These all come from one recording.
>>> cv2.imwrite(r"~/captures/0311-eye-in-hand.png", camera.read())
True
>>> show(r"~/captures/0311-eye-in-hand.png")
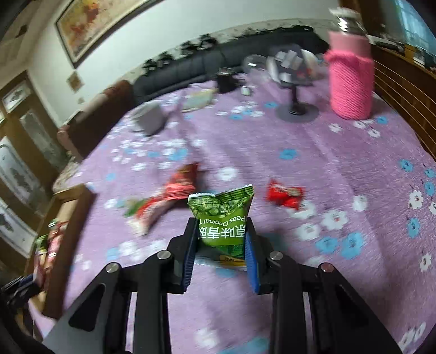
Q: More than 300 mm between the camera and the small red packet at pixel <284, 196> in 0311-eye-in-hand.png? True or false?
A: False
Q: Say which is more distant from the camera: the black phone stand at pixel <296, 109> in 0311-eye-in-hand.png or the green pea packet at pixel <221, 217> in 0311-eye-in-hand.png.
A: The black phone stand
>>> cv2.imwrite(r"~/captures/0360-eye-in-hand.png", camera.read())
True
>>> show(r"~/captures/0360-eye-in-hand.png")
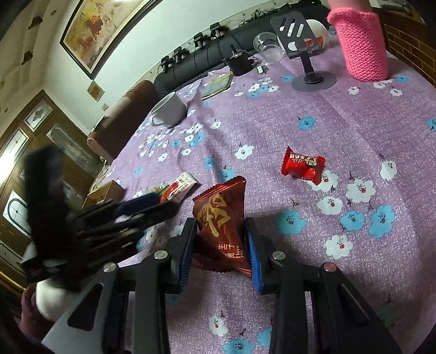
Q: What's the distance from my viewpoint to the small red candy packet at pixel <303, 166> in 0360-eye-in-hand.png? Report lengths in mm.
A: 135 mm
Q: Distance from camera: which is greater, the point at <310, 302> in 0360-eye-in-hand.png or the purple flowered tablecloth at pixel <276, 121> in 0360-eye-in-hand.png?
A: The purple flowered tablecloth at pixel <276, 121> in 0360-eye-in-hand.png
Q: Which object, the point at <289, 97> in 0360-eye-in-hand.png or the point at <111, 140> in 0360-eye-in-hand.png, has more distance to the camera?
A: The point at <111, 140> in 0360-eye-in-hand.png
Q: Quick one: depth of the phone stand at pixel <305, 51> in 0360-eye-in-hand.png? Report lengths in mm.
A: 181 mm
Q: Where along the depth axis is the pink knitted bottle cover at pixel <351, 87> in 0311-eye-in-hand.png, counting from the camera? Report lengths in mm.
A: 169 mm
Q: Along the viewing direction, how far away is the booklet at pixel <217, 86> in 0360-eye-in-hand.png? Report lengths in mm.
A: 407 mm
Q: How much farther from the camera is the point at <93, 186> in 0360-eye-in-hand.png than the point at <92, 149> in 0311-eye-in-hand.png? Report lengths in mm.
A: 1046 mm
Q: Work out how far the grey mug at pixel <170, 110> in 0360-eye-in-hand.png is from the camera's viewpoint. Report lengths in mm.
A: 379 mm
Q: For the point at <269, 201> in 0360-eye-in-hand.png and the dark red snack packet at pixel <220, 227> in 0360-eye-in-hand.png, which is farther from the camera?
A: The point at <269, 201> in 0360-eye-in-hand.png
